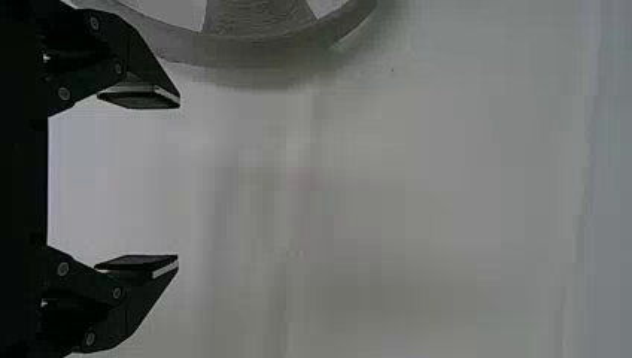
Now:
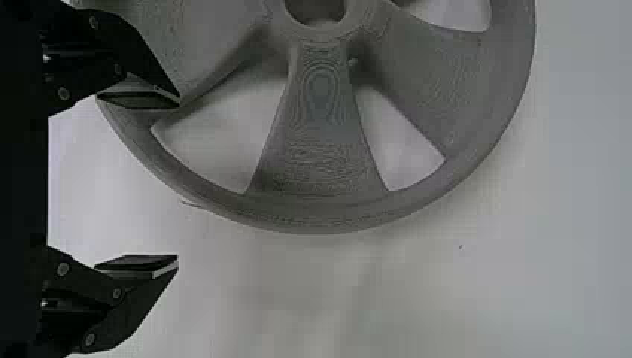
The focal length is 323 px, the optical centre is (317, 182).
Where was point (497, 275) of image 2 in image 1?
[424, 89]
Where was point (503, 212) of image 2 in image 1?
[421, 38]
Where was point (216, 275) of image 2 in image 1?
[190, 128]
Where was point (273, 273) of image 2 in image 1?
[240, 118]
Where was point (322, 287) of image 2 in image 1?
[285, 122]
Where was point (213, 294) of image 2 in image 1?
[191, 144]
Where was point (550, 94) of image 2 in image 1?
out of view
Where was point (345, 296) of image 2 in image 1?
[305, 126]
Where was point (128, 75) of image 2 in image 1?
on the gripper
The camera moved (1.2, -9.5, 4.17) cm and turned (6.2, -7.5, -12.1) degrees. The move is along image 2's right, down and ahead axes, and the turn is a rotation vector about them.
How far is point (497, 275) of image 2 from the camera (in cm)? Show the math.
Match in image 1: (424, 89)
Lens distortion: small
Without the rotation = (424, 89) rotated by (-6.2, 7.5, 12.1) degrees = (485, 151)
Parallax in y = 151 - 275 = -124 px
Pixels from centre = 151 - 182 = -31 px
Depth = (focal length × move down - pixels from centre × move ahead) / parallax = (323 × (-9.5) - (-31) × 4.17) / (-124) = (-3068.5 - (-129.27)) / (-124) = -2939.23 / (-124) = 23.7 cm
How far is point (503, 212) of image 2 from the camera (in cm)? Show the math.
Match in image 1: (421, 38)
Lens distortion: small
Without the rotation = (421, 38) rotated by (-6.2, 7.5, 12.1) degrees = (490, 100)
Parallax in y = 100 - 212 = -112 px
Pixels from centre = 100 - 182 = -82 px
Depth = (focal length × move down - pixels from centre × move ahead) / parallax = (323 × (-9.5) - (-82) × 4.17) / (-112) = (-3068.5 - (-341.94)) / (-112) = -2726.56 / (-112) = 24.3 cm
